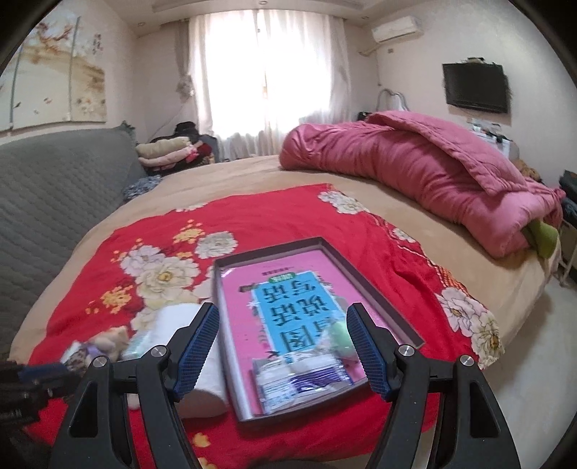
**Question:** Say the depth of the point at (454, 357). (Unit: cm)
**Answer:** 20.7 cm

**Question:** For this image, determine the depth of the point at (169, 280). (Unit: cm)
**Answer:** 42.0 cm

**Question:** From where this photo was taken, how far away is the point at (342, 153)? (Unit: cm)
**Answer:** 97.1 cm

